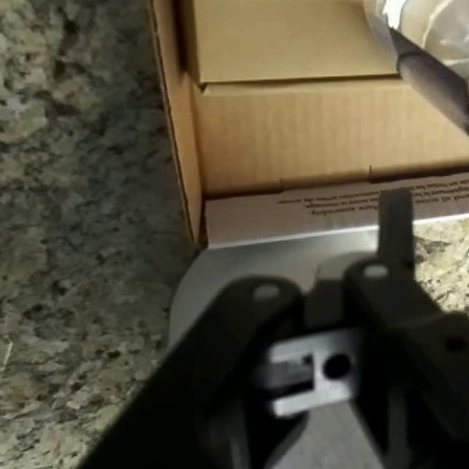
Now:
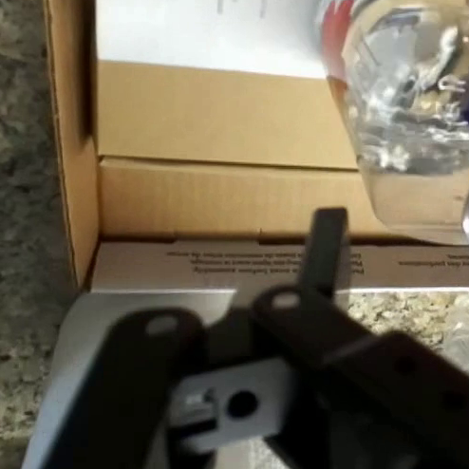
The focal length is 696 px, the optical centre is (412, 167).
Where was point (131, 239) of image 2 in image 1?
[236, 194]
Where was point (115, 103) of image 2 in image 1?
[212, 20]
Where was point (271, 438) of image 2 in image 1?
on the gripper
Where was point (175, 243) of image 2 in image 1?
[283, 192]
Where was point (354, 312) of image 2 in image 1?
out of view
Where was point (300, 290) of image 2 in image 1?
on the gripper
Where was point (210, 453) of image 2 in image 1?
on the gripper
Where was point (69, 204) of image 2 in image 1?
[178, 141]
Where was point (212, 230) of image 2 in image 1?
[319, 173]
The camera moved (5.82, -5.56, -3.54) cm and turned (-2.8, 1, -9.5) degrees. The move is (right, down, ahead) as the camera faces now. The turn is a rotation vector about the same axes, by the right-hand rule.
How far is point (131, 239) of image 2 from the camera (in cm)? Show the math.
Same point in image 1: (236, 194)
Lens distortion: small
Without the rotation = (236, 194) rotated by (2.8, -1, 9.5) degrees = (224, 130)
Shift in y = 130 - 239 = -109 px
Pixels from centre = 130 - 167 = -37 px
Depth = (focal length * move down - pixels from centre * move ahead) / shift = (696 * (-5.56) - (-37) * (-3.54)) / (-109) = (-3869.76 - 130.98) / (-109) = -4000.74 / (-109) = 36.7 cm
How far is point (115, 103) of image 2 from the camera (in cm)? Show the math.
Same point in image 1: (212, 20)
Lens distortion: small
Without the rotation = (212, 20) rotated by (2.8, -1, 9.5) degrees = (227, -49)
Shift in y = -49 - 103 = -152 px
Pixels from centre = -49 - 167 = -216 px
Depth = (focal length * move down - pixels from centre * move ahead) / shift = (696 * (-5.56) - (-216) * (-3.54)) / (-152) = (-3869.76 - 764.64) / (-152) = -4634.4 / (-152) = 30.5 cm
